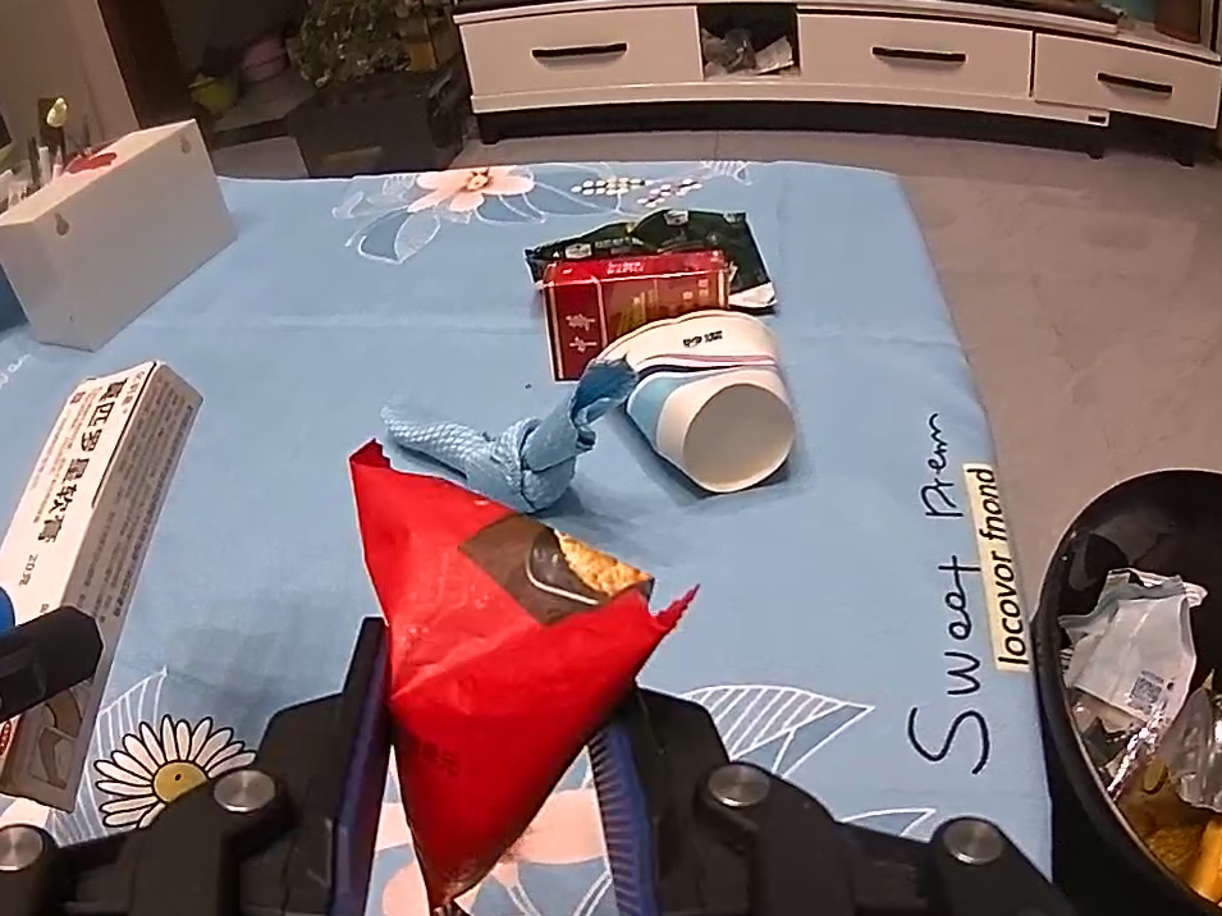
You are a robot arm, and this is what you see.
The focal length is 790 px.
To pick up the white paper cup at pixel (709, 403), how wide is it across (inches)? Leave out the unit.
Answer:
2.5
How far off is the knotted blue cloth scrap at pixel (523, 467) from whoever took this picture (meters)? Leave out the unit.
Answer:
0.324
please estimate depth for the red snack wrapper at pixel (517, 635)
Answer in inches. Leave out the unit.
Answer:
4.1
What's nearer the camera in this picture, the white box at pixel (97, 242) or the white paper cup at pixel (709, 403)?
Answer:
white paper cup
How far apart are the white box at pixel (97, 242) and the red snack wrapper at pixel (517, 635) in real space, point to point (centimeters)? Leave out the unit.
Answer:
55.9
